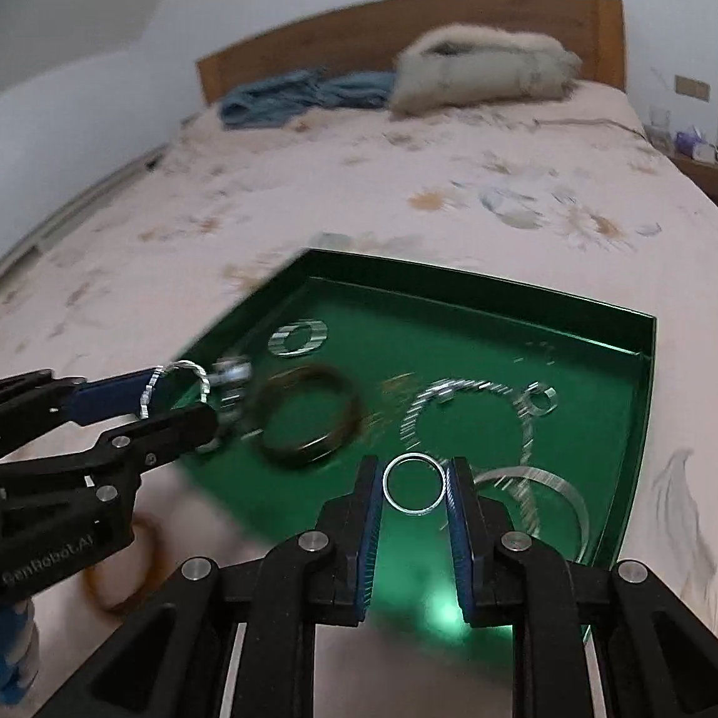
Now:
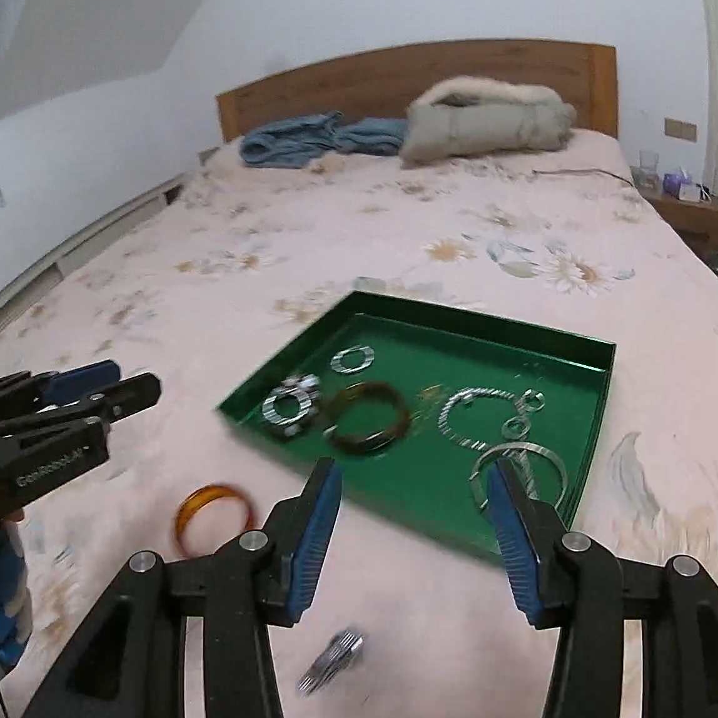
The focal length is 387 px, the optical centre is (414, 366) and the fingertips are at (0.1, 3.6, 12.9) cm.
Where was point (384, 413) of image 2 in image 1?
[326, 412]
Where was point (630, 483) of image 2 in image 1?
[678, 528]
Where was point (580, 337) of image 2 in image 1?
[606, 306]
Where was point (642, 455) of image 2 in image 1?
[694, 484]
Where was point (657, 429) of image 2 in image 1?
[713, 445]
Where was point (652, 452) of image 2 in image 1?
[706, 480]
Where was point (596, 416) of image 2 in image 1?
[635, 425]
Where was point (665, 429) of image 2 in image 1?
out of view
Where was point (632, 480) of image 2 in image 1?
[682, 525]
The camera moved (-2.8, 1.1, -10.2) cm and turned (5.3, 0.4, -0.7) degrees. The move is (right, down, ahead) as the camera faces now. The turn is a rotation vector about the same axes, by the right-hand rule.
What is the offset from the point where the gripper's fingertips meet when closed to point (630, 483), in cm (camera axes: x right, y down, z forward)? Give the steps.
Same point in image 1: (678, 528)
Lens distortion: too large to triangulate
Depth by eye ≈ 24.0 cm
Right of the camera ≈ 15.7 cm
Down from the camera ≈ 8.5 cm
From the fingertips = (right, down, depth) - fingertips = (15.7, 8.5, 24.0) - (0.1, 3.6, 12.9) = (15.6, 4.9, 11.1) cm
Between the fingers? no
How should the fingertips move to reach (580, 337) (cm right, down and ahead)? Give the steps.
Same point in image 1: (606, 306)
Lens distortion: too large to triangulate
Depth by eye ≈ 33.4 cm
Right of the camera ≈ 15.4 cm
Down from the camera ≈ -2.7 cm
From the fingertips = (right, down, depth) - fingertips = (15.4, -2.7, 33.4) - (0.1, 3.6, 12.9) = (15.3, -6.3, 20.5) cm
Between the fingers? no
